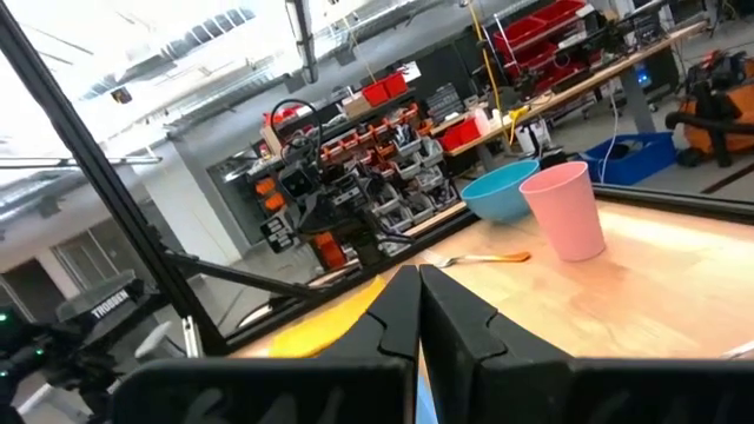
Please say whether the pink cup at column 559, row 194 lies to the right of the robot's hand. yes
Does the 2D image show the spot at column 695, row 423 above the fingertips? no
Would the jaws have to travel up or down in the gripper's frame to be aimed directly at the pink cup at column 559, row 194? down
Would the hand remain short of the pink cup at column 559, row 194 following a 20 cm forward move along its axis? yes
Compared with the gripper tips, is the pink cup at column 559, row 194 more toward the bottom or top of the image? top
